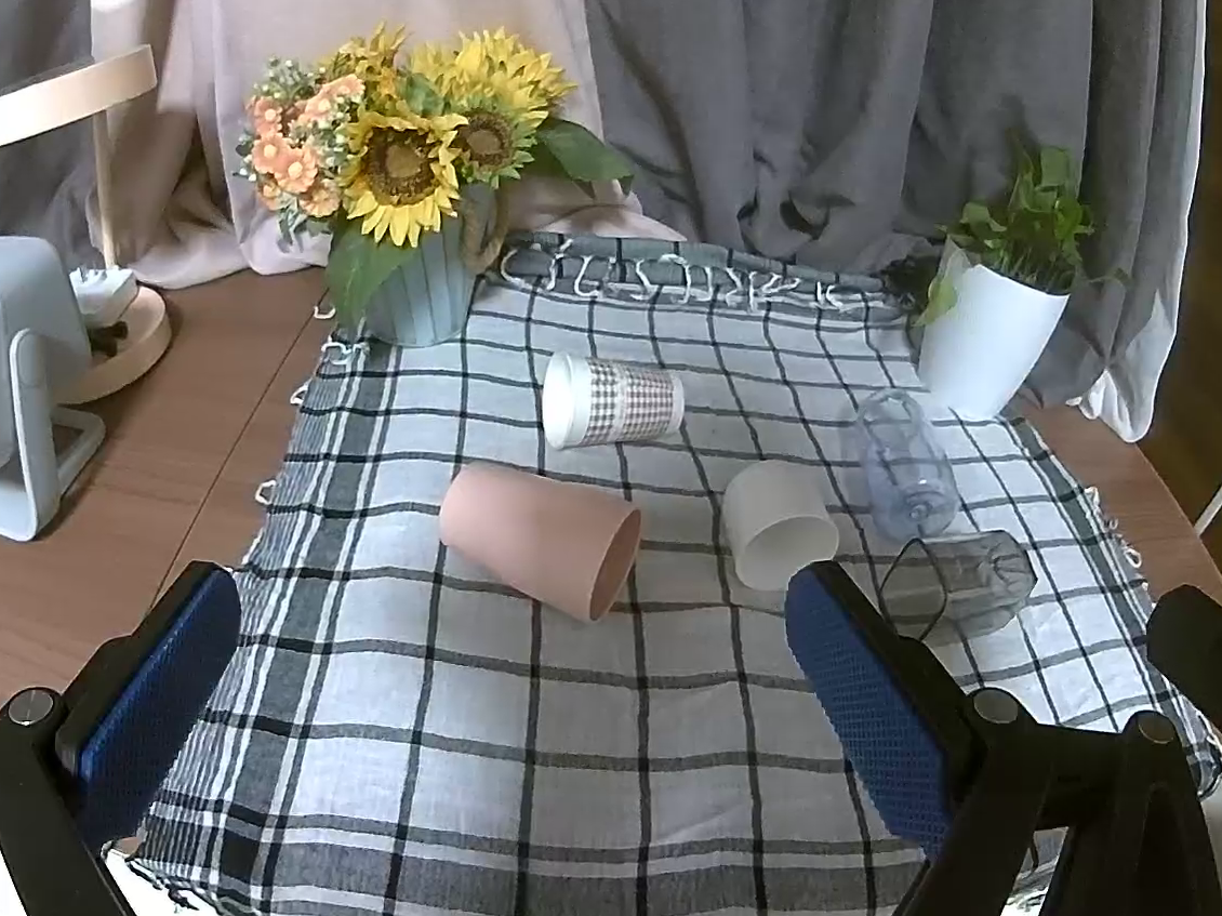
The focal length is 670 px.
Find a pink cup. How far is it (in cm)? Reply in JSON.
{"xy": [565, 543], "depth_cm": 34.3}
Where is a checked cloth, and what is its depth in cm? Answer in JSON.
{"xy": [421, 762], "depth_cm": 29.5}
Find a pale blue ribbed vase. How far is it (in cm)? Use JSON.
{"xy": [421, 304], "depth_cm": 57.0}
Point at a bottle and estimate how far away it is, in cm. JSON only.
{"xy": [913, 494], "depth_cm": 43.7}
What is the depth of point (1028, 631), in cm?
34.2
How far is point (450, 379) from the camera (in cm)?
56.1
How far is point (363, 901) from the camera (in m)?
0.231
